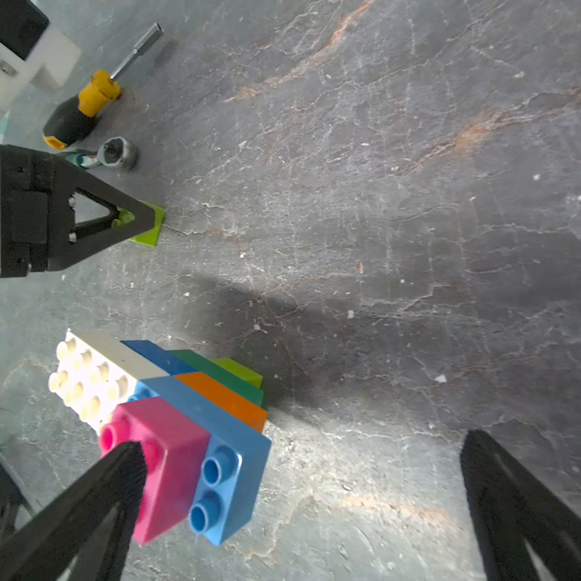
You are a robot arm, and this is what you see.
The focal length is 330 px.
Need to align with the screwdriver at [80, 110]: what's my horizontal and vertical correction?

9.2 in to the left; 3.3 in up

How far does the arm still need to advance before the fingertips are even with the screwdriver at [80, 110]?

about 12.6 in

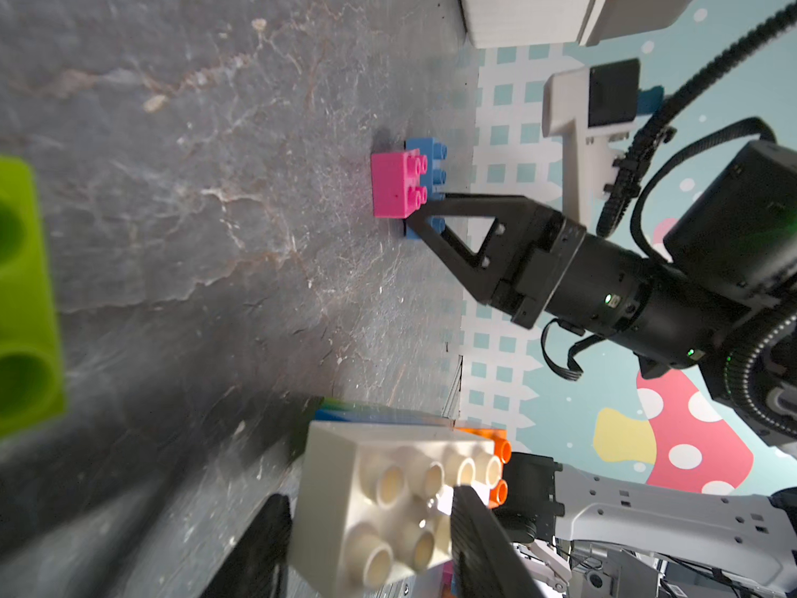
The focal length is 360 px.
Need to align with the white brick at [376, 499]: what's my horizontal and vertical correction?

0.1 in to the right; 0.4 in up

